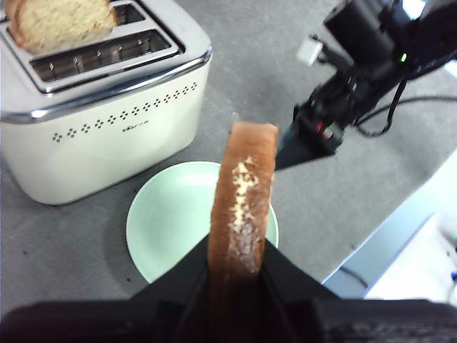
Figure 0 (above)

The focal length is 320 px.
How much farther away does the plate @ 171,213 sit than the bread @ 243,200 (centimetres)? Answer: It's 37.2 centimeters deeper.
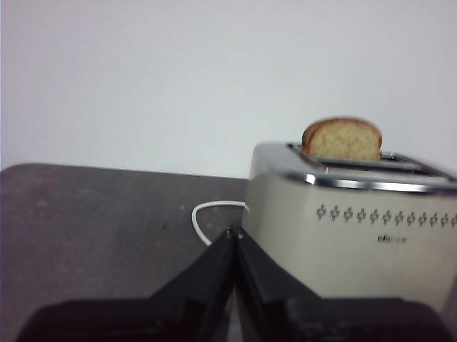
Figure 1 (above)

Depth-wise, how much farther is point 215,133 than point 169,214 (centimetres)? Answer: Around 19.6 centimeters, I think.
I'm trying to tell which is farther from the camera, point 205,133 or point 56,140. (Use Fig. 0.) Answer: I'd go with point 205,133.
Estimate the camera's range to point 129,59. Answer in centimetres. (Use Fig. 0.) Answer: Around 38.6 centimeters.
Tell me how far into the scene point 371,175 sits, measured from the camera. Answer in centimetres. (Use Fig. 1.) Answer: That's 32.2 centimeters.
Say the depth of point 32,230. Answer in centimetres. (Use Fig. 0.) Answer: Close to 40.8 centimeters.
